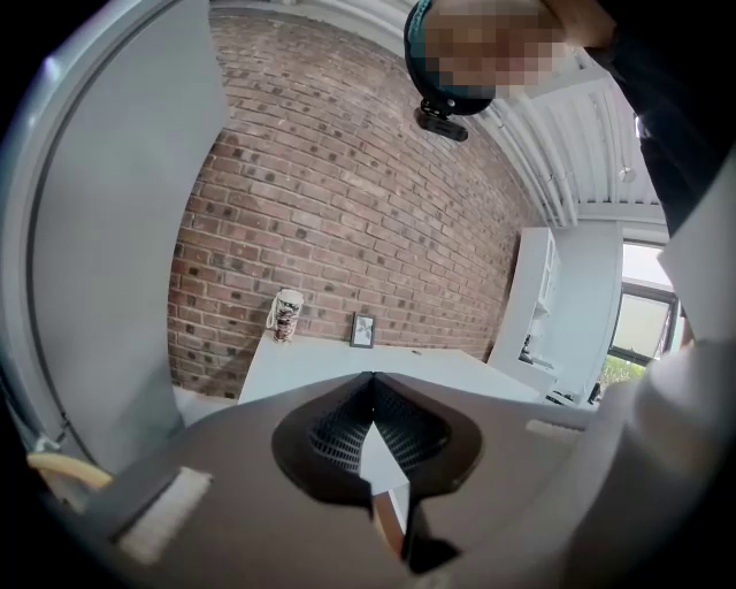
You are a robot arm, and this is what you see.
What distance separates the spot at pixel <243, 367> from the camera, in m? Round it. Reply in plain English.
Roughly 0.59 meters.
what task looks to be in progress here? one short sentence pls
It isn't clear, but a gripper is being held up facing a white surface by a brick wall, with nothing obviously grasped.
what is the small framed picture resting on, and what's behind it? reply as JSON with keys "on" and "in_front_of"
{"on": "white surface", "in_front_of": "brick wall"}
I'd like to know the distance between the spot at pixel <347, 381> and the spot at pixel <227, 369>. Answer in m. Round it. Reply in plain English.
Around 0.79 meters.
Which of the spot at pixel <389, 361> or the spot seen at <285, 315> is the shorter distance from the camera? Reply in plain English.
the spot seen at <285, 315>
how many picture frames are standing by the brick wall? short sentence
There is one picture frame by the brick wall.
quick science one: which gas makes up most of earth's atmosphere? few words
Nitrogen, about 78%
quick q: the spot at pixel <490, 316> under 2 meters from the cam? Answer yes or no.
yes
